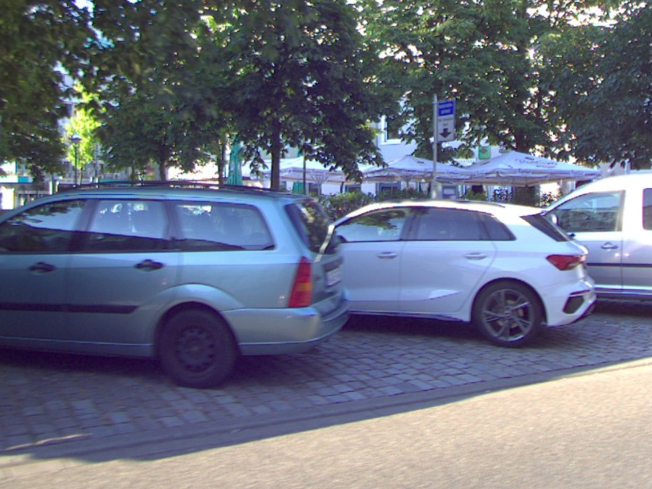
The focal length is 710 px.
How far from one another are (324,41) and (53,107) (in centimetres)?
680

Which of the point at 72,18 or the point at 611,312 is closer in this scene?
the point at 611,312

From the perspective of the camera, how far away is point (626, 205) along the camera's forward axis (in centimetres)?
907

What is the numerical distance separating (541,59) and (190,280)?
1427 cm

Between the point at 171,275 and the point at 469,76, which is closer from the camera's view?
the point at 171,275

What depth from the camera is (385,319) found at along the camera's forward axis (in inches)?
323

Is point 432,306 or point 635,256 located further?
point 635,256

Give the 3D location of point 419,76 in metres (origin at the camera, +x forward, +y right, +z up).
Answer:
(22.66, 3.01, 5.19)

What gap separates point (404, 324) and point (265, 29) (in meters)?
3.47

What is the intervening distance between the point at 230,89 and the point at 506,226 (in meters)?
11.6

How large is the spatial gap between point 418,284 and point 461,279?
0.45 meters

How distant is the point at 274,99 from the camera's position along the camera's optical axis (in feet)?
52.3

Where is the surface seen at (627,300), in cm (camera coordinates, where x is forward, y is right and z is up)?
(1022, 426, -75)

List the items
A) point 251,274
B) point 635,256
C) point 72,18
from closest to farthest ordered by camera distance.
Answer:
1. point 251,274
2. point 635,256
3. point 72,18

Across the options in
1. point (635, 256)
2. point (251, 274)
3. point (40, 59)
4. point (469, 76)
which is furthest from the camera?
point (469, 76)

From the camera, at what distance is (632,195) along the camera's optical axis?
29.8 feet

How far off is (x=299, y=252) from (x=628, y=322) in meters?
4.91

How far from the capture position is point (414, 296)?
24.3 feet

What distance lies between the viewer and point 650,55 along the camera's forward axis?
15.8m

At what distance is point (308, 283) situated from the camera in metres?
5.31

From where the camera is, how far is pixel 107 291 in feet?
17.8

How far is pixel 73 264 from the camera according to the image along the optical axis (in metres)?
5.53

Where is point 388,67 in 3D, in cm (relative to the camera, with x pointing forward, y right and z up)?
(2349, 208, 569)
